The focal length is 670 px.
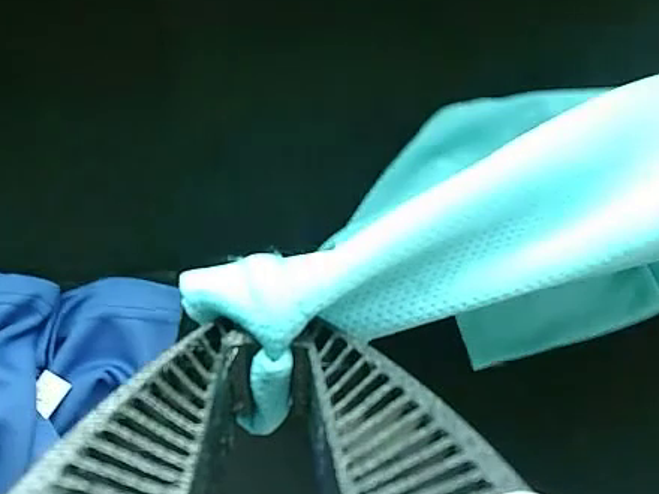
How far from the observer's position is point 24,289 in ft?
1.133

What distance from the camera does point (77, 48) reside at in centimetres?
40.2

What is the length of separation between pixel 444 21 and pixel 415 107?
0.182ft

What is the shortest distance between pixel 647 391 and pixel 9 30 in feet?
1.337

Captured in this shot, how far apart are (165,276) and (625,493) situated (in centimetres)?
25.3

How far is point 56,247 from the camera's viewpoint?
0.373m

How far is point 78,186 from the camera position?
1.249 ft

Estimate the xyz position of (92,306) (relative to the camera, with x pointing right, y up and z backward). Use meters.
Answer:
(-0.120, -0.030, -0.347)

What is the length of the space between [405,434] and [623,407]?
0.893 feet

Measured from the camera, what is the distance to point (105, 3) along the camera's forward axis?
407 mm

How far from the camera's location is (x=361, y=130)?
1.226 feet

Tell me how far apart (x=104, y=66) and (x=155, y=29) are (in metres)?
0.037

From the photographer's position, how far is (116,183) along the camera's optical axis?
38.0 cm

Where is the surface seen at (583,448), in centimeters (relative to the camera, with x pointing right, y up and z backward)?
(12.3, -9.7, -32.7)

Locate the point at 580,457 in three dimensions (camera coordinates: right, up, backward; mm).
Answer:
(121, -101, -326)

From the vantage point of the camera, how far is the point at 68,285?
367 millimetres

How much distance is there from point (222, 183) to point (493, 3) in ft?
0.609

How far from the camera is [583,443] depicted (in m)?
0.327
